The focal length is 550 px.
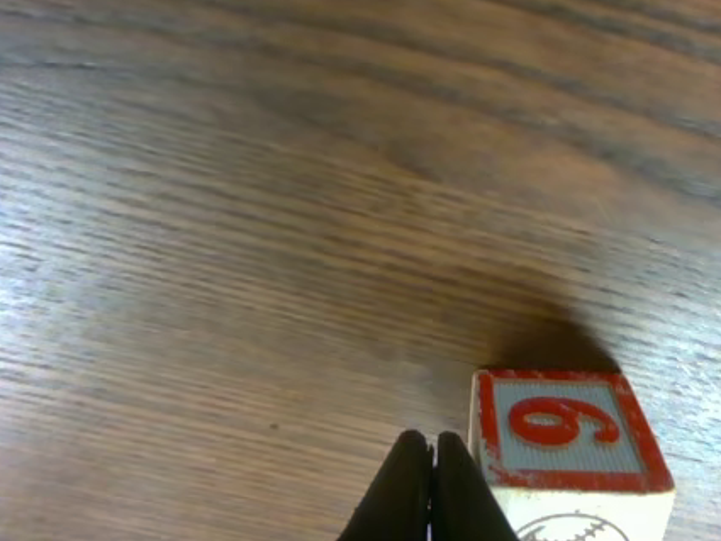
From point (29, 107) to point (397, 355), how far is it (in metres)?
0.075

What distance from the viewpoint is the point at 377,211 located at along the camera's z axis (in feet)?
0.308

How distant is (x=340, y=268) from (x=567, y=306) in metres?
0.042

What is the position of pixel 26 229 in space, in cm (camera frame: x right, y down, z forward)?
(-5.8, -0.7, 10.4)

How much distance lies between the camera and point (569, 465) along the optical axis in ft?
0.277

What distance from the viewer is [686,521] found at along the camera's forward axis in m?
0.116

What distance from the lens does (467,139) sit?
87mm

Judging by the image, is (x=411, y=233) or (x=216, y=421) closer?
(x=411, y=233)

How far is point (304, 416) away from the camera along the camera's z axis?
0.115 metres

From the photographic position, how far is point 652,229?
89mm

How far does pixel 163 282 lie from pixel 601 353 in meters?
0.083

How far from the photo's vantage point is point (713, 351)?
0.097m

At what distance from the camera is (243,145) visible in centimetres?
9.2

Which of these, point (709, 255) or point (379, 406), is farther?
point (379, 406)

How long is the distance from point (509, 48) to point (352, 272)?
0.150 ft

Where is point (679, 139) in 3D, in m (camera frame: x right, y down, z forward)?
(0.051, -0.021, 0.082)

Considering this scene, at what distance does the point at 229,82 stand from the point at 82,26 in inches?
0.91

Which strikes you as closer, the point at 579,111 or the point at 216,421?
the point at 579,111

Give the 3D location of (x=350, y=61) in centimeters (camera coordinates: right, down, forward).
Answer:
(-0.1, -3.2, 8.4)

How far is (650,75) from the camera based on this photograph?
7.8cm

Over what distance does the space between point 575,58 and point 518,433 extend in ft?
0.200
